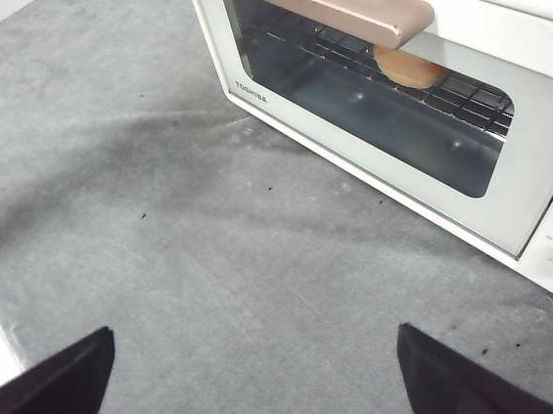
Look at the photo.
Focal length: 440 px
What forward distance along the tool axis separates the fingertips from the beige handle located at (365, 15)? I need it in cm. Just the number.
12
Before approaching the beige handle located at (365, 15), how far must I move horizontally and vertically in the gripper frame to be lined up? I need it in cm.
right by 5, then up by 9
